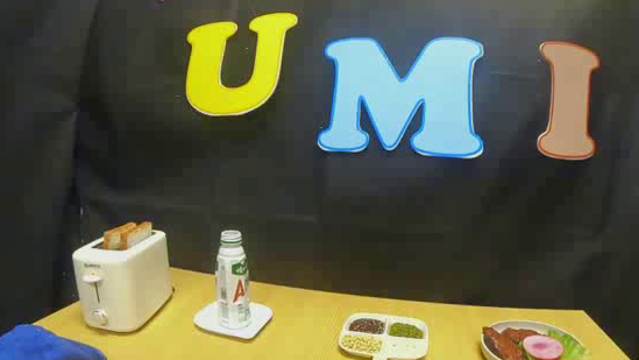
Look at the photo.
Which is at a greater distance from the camera, the bottle seen at (233, 281) or point (28, 280)? Reply in plain English.

I think point (28, 280).

Which is at a greater distance from the camera, point (375, 115) or the white toaster seen at (122, 281)? Reply in plain English.

I think point (375, 115).

Which is at a greater distance from the camera, point (363, 341) or point (572, 111)? Reply in plain English.

I think point (572, 111).

Which is at a greater distance from the camera, point (469, 298) or point (276, 43)? Reply in plain English.

I think point (276, 43).

Estimate the camera's range to point (121, 27). Reply in plain English.

About 106.2 centimetres.

